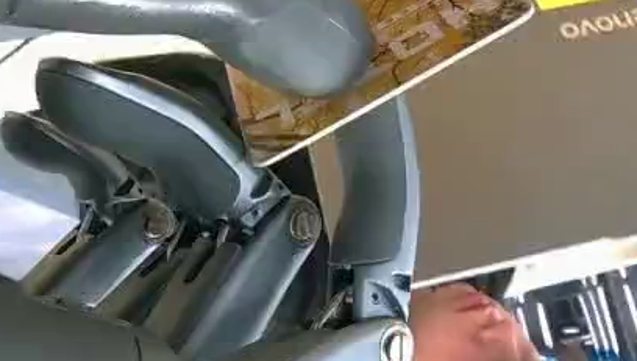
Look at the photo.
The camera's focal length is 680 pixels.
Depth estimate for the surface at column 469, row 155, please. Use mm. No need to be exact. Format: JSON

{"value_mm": 348}

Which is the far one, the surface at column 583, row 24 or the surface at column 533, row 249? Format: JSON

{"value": "surface at column 583, row 24"}

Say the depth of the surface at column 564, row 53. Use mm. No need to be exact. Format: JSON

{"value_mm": 373}

